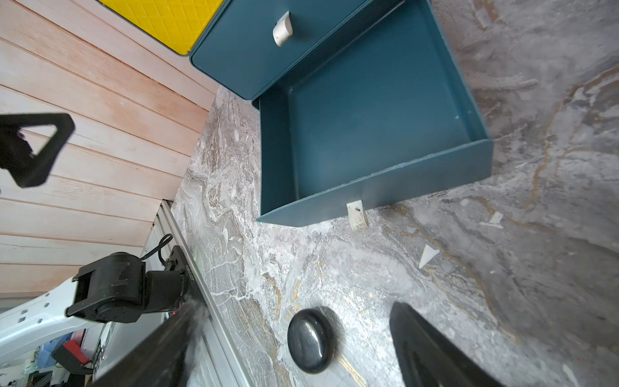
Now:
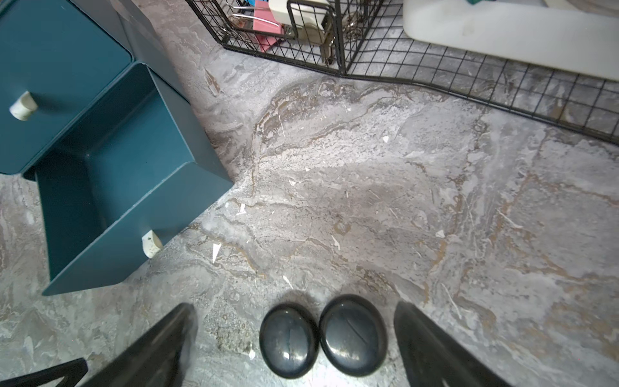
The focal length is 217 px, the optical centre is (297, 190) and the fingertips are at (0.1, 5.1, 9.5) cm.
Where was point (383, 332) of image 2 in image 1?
out of view
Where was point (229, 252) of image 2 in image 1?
[451, 267]
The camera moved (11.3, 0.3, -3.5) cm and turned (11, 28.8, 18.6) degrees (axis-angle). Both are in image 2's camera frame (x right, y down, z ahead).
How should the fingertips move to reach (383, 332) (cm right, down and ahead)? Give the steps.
Same point in image 1: out of view, so can't triangulate
Depth by eye ~ 15.3 cm
Right of the camera ~ 6.1 cm
Down from the camera ~ 9.4 cm
Offset = (right, down, depth) - fingertips = (6.1, 9.4, 15.3) - (0.1, 5.1, 9.5) = (6.0, 4.3, 5.8) cm
Would the fingertips close on that exact spot? no
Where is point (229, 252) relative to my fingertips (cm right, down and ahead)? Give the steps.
Same point in image 1: (451, 267)
Lens distortion: small
With the camera's turn undone = (451, 267) rotated by (-11, -28.8, -18.6) degrees = (347, 265)
Shift in x = 347 - 229 = 118 px
Pixels from centre = 347 - 297 = 50 px
Depth = (focal length * move right - pixels from centre * move ahead) / shift = (217 * 11.3 - 50 * (-3.5)) / 118 = (2452.1 - (-175)) / 118 = 2627.1 / 118 = 22.3 cm
Right of the camera ~ -7.0 cm
Down from the camera ~ 5.8 cm
Offset = (right, down, depth) - fingertips = (-7.0, 5.8, 22.3) - (0.1, 5.1, 9.5) = (-7.1, 0.7, 12.8) cm
Would the fingertips close on that exact spot? no
